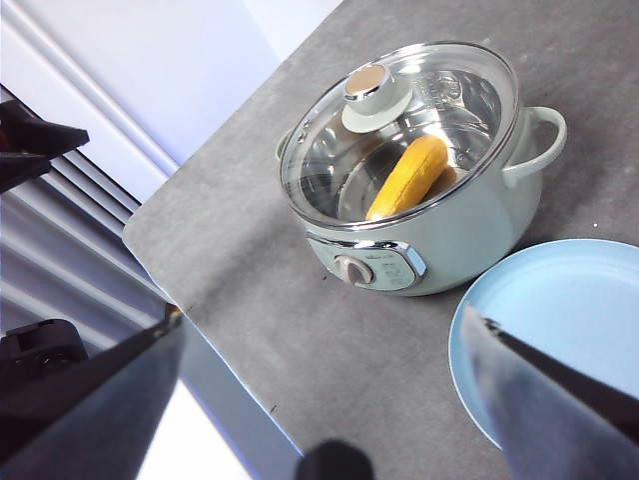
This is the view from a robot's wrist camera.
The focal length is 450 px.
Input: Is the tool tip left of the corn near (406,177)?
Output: yes
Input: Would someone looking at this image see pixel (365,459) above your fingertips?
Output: no
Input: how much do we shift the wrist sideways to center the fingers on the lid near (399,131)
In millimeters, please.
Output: right by 85 mm
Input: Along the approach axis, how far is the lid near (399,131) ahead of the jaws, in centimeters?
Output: 41.7 cm
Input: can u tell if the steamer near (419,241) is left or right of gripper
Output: right
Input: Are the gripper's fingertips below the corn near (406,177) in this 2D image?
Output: yes
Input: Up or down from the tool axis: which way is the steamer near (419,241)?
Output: down
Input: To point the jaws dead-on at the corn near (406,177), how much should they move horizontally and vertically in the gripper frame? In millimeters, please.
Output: right by 81 mm, down by 35 mm
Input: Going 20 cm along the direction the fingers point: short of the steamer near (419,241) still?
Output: yes
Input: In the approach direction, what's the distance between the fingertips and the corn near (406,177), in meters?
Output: 0.331 m
